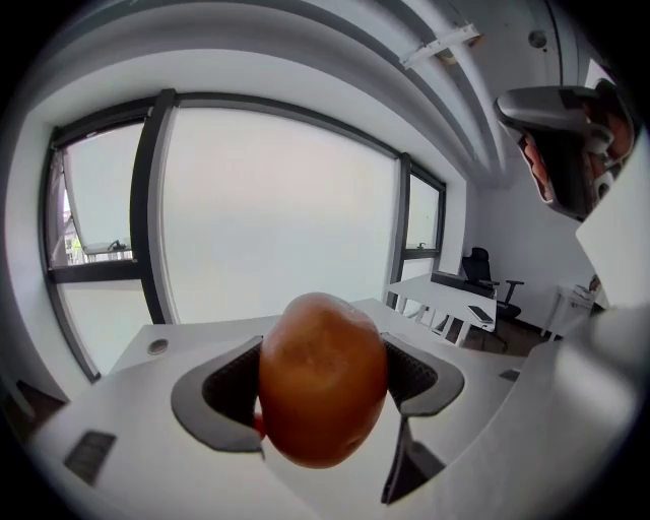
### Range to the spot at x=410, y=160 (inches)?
43.4 inches

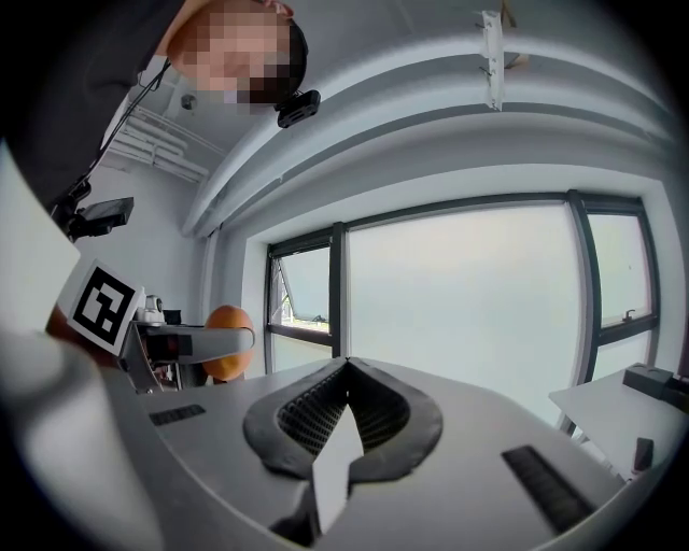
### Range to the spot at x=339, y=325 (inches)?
43.4 inches

